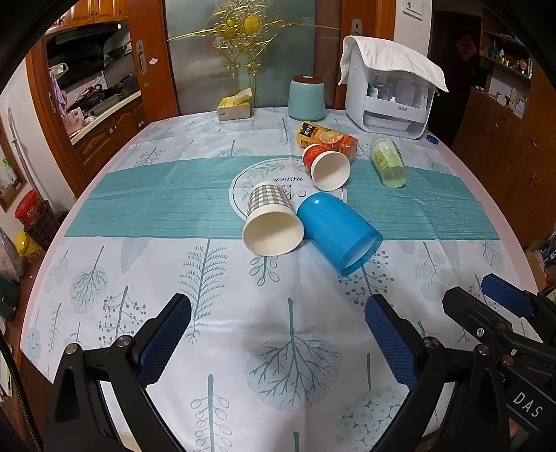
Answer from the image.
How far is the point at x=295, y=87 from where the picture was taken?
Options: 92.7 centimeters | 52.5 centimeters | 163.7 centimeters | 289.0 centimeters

52.5 centimeters

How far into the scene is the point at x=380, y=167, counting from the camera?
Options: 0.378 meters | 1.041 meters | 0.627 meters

0.378 meters

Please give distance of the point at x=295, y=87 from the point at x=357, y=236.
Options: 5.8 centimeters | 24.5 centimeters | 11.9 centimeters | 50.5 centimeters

50.5 centimeters

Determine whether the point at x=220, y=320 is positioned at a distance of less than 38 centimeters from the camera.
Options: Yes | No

Yes

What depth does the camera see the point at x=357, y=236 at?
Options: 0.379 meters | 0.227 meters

0.227 meters

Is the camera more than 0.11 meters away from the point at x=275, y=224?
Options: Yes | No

Yes

